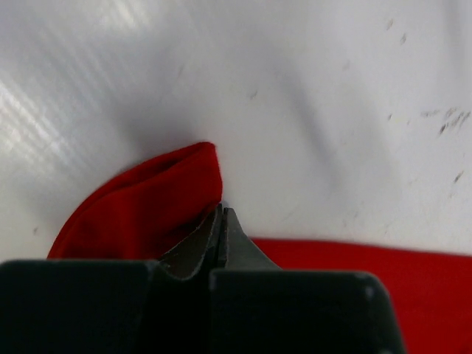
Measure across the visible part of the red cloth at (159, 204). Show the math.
Physical size ≈ 8.3 cm
Edges: (54, 257), (219, 175)
Apparent size = √((219 - 54)² + (257 - 175)²) = 184 px
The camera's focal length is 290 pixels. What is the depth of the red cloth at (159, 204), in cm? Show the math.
Distance from the camera = focal length × physical size / apparent size = 290 × 8.3 / 184 = 13.1 cm
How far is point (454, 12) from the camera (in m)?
0.15
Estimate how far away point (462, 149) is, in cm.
19.6
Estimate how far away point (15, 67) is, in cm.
10.2
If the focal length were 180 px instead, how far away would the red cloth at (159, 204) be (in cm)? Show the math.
Distance from the camera = focal length × physical size / apparent size = 180 × 8.3 / 184 = 8.1 cm
